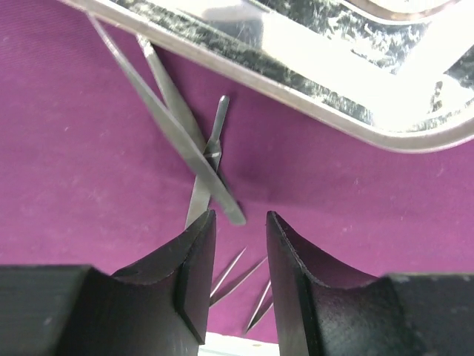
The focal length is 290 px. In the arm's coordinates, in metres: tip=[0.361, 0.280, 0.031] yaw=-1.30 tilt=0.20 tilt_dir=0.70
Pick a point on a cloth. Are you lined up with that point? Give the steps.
Cloth: at (96, 187)
Where the gripper would land: (243, 196)
Gap right in the picture ≈ -0.086 m
Gap up in the picture ≈ 0.000 m
Picture right, in the arm's axes = (cos(yaw), sin(yaw)) = (cos(-1.30), sin(-1.30)) = (0.267, -0.964)
Picture up, in the arm's axes = (-sin(yaw), cos(yaw)) = (0.964, 0.267)
Move = gap right × picture right + gap up × picture up = -0.086 × (0.267, -0.964) + 0.000 × (0.964, 0.267) = (-0.023, 0.083) m
Goal = tip + move = (0.361, 0.280) + (-0.023, 0.083) = (0.338, 0.363) m
Length of the move = √((-0.023)² + 0.083²) = 0.086 m
Lined up (within 0.02 m)? 0.086 ≥ 0.02, so no
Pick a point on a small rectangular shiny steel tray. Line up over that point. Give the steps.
Small rectangular shiny steel tray: at (381, 70)
Where the gripper would land: (243, 196)
Gap right in the picture ≈ 0.052 m
Gap up in the picture ≈ 0.072 m
Picture right, in the arm's axes = (cos(yaw), sin(yaw)) = (cos(-1.30), sin(-1.30)) = (0.267, -0.964)
Picture up, in the arm's axes = (-sin(yaw), cos(yaw)) = (0.964, 0.267)
Move = gap right × picture right + gap up × picture up = 0.052 × (0.267, -0.964) + 0.072 × (0.964, 0.267) = (0.083, -0.031) m
Goal = tip + move = (0.361, 0.280) + (0.083, -0.031) = (0.444, 0.249) m
Length of the move = √(0.083² + (-0.031)²) = 0.089 m
Lined up before moving (within 0.02 m)? 0.089 ≥ 0.02, so no
